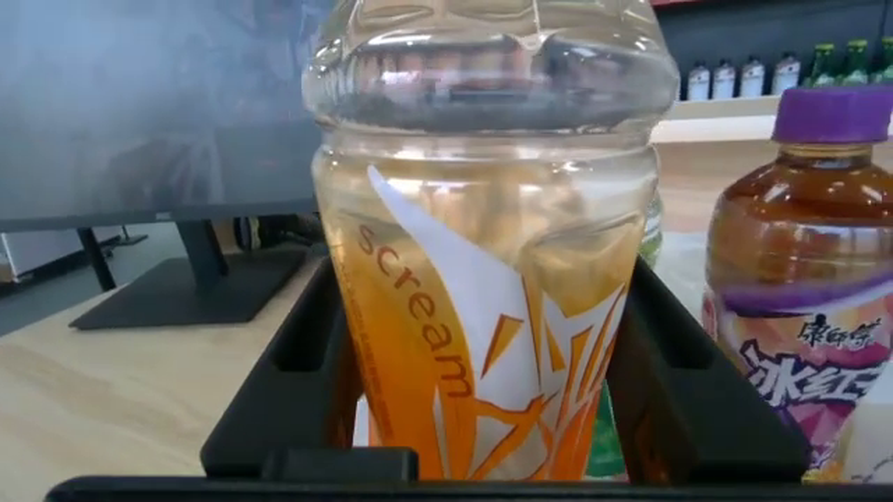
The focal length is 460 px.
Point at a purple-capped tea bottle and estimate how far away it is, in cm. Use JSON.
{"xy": [808, 279], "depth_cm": 15.2}
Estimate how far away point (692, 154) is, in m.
0.462
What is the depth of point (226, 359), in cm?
45.8
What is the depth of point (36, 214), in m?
0.575
